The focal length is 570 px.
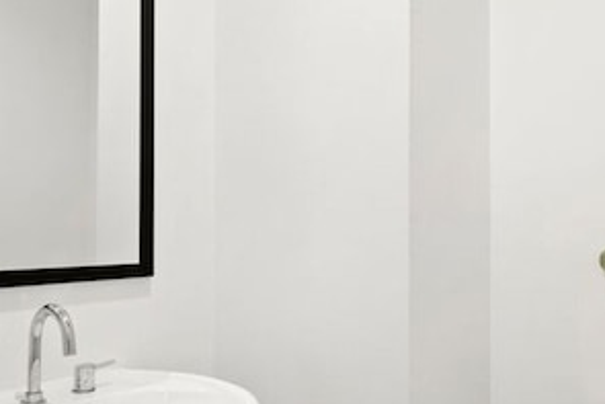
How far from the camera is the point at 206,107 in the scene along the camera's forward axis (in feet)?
4.75

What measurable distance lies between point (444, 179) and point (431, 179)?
70mm

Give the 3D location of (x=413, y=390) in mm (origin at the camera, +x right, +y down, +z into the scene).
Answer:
(227, 385, 1127)

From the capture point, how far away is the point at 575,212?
4.67 feet

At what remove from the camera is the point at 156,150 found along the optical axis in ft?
4.38

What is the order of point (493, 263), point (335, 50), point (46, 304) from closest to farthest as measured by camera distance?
point (46, 304) < point (335, 50) < point (493, 263)

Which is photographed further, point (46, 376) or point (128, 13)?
point (128, 13)

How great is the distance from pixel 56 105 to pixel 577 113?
1.22 meters

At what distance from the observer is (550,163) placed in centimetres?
147

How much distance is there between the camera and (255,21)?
1.40 meters

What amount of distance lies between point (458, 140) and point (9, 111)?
3.14ft

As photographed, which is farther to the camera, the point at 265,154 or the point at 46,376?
the point at 265,154

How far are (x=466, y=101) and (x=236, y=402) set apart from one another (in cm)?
90

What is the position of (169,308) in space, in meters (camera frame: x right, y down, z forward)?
(-0.31, 0.25, 1.34)

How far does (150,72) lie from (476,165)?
2.71ft

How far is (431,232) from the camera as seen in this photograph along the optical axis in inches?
48.2

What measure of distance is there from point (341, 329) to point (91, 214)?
0.58m

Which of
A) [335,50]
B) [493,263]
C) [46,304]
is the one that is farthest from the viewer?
[493,263]

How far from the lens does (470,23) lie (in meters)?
1.45

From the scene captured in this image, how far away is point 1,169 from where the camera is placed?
1.10 metres

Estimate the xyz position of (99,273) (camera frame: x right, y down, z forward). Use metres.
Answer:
(-0.42, 0.15, 1.20)

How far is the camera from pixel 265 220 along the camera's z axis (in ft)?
4.43

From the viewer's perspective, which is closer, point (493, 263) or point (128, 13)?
point (128, 13)
